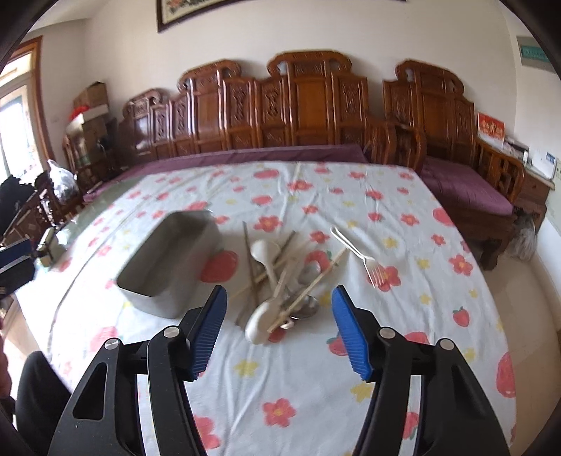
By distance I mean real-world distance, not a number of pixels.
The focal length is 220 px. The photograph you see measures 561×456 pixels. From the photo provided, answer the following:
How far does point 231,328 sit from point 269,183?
42.4 centimetres

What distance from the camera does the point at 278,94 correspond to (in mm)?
1132

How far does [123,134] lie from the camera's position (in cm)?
146.6

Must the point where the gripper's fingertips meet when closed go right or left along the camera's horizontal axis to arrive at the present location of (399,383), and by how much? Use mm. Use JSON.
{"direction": "right", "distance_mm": 36}

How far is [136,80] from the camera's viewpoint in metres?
1.189

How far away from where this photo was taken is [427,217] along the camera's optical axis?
0.405m

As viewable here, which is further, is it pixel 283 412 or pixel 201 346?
pixel 283 412

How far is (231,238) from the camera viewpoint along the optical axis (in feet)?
1.335

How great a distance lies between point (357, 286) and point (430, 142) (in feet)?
4.196

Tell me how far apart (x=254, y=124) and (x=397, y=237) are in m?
1.196

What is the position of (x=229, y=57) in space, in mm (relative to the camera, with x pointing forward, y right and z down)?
(1063, -341, -1215)

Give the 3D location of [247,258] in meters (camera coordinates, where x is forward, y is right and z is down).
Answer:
(0.362, -0.053, 0.037)

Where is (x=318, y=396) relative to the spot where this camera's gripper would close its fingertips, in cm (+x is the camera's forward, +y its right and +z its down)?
(5.2, 4.0, 13.4)

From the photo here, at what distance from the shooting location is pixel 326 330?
0.245 meters

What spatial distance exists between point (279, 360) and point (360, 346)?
7.08 inches

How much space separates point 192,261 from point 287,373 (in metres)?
0.209

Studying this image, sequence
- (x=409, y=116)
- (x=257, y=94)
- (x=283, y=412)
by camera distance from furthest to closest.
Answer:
(x=257, y=94) > (x=409, y=116) > (x=283, y=412)

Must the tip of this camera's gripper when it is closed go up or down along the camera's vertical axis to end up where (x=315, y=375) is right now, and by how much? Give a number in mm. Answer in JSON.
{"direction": "down", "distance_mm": 117}

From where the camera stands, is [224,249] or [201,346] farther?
[224,249]

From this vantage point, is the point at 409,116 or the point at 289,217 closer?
the point at 289,217

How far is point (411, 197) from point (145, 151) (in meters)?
1.916

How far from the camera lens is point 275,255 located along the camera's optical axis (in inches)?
13.02

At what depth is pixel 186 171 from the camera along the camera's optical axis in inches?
30.22

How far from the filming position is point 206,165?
1131 mm

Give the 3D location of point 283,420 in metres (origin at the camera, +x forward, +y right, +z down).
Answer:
(0.163, 0.004, 0.189)

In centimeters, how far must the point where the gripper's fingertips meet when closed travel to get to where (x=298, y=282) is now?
18.7

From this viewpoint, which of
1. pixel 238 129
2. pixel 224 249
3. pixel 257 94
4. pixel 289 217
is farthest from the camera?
pixel 238 129
